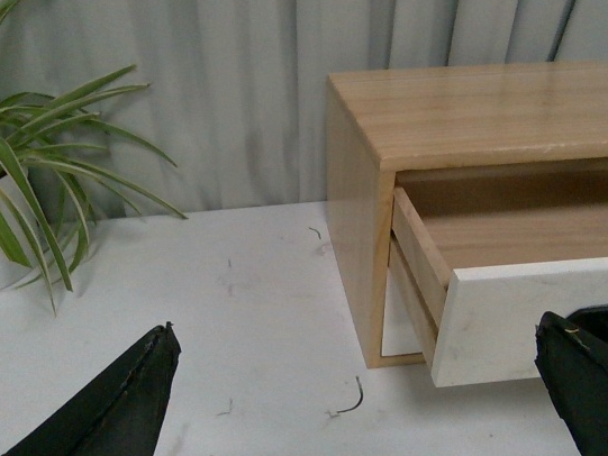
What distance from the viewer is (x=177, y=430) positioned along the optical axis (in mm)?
362

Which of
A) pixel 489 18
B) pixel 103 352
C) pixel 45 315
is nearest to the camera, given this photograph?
pixel 103 352

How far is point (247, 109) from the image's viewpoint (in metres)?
0.587

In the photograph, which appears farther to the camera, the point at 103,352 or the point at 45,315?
the point at 45,315

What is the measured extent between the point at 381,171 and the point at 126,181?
1.357ft

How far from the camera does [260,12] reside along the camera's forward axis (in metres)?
0.523

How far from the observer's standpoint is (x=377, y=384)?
15.55 inches

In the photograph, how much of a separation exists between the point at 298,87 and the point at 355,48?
0.277ft

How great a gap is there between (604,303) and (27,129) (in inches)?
22.50

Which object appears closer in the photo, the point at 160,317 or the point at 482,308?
the point at 482,308

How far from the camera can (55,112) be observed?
0.530 meters

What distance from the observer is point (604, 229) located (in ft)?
1.226

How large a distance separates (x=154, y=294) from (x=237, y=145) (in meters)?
0.230

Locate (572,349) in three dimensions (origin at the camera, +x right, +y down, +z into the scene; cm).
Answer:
(5.3, 2.4, 8.8)

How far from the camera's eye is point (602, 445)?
0.082m

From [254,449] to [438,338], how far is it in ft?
0.631

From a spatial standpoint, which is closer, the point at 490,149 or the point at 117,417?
the point at 117,417

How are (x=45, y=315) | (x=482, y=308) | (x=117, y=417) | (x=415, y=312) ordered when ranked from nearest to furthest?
(x=117, y=417), (x=482, y=308), (x=415, y=312), (x=45, y=315)

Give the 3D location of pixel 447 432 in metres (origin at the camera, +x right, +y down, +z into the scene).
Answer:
(0.113, 0.162, 0.353)

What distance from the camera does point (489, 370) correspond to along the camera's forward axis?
0.806 ft

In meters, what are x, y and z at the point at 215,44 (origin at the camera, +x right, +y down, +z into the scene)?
(-0.107, -0.221, 0.535)

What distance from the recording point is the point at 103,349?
440 mm

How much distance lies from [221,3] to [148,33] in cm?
9.3
